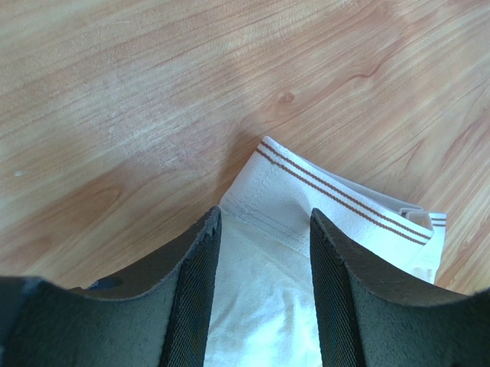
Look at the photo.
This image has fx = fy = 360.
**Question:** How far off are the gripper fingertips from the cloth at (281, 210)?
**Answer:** approximately 0.5 in

